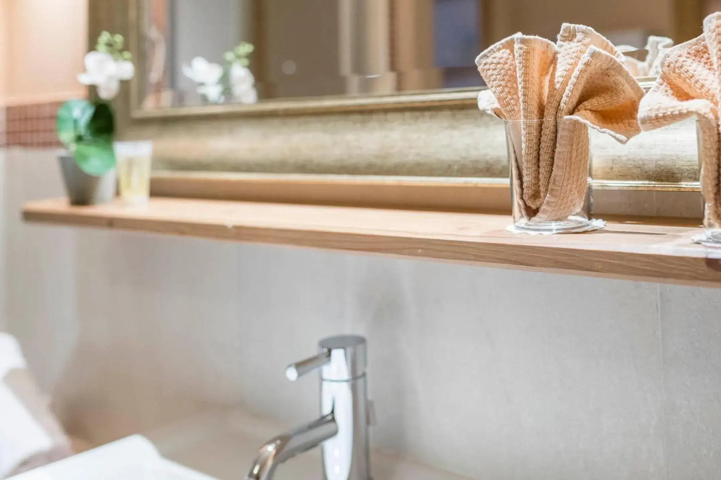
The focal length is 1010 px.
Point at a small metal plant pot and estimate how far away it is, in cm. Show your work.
Position in the image: (86, 182)
Endpoints: (57, 157), (112, 199)
Apparent span = sqrt((112 - 57)^2 + (199 - 157)^2) = 69 px
Actual span ≈ 8.1 cm
Distance from the camera = focal length * actual span / apparent span = 1010 * 8.1 / 69 = 118.6 cm
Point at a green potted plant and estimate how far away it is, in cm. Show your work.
Position in the image: (92, 124)
Endpoints: (79, 203), (109, 33)
Apparent span = sqrt((109 - 79)^2 + (203 - 33)^2) = 173 px
Actual span ≈ 20.4 cm
Distance from the camera = focal length * actual span / apparent span = 1010 * 20.4 / 173 = 119.1 cm
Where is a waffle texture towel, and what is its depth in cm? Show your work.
Position in the image: (557, 111)
Endpoints: (551, 219), (565, 24)
Apparent span = sqrt((565 - 551)^2 + (219 - 24)^2) = 196 px
Actual span ≈ 15.7 cm
Distance from the camera = focal length * actual span / apparent span = 1010 * 15.7 / 196 = 80.9 cm
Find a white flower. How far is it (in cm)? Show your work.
Position in the image: (105, 73)
Endpoints: (83, 66), (132, 77)
Apparent span = sqrt((132 - 83)^2 + (77 - 66)^2) = 50 px
Actual span ≈ 6.0 cm
Distance from the camera = focal length * actual span / apparent span = 1010 * 6.0 / 50 = 121.2 cm
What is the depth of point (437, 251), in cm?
81.4
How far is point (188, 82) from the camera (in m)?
1.234
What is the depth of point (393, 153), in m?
1.040
